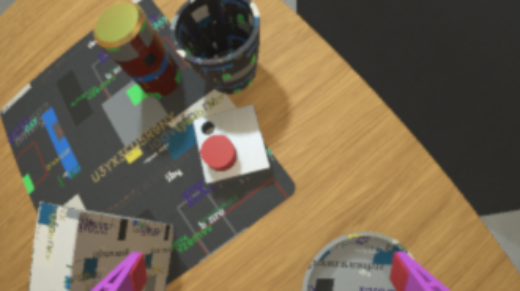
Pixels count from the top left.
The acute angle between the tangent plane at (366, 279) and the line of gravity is 90 deg.
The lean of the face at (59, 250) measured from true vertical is 90 deg.
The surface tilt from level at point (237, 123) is 0 deg.
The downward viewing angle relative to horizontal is 75 deg.
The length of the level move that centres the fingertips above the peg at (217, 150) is 12 cm.
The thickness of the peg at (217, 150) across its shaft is 3 cm.
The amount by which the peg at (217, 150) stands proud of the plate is 2 cm.
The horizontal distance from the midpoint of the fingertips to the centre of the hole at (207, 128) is 15 cm.
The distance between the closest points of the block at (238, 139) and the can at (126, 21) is 5 cm.
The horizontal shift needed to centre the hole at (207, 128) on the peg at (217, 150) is 3 cm.
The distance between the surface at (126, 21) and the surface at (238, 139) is 17 cm.
